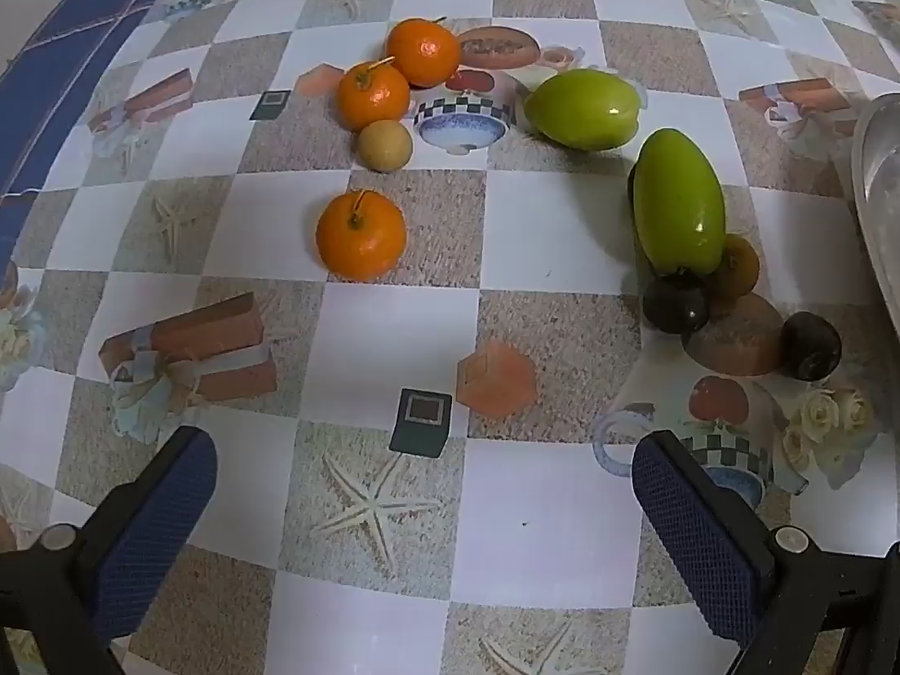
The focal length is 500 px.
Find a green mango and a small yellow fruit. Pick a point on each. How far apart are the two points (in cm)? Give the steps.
Green mango: at (676, 189), depth ~ 16.2 cm
Small yellow fruit: at (381, 144), depth ~ 22.3 cm
Offset across the image ~ 11.4 cm
Depth offset = 22.3 - 16.2 = 6.1 cm
Total distance = sqrt(offset across the image**2 + depth offset**2) = sqrt(11.4**2 + 6.1**2) = 12.9 cm
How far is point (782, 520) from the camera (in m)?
0.141
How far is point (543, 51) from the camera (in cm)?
26.2
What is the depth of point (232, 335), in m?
0.212
